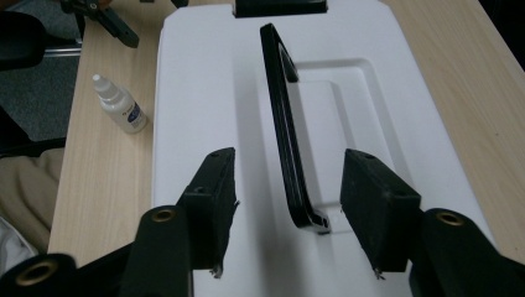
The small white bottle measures 2.9 cm across.
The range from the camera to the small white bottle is 26.2 cm.
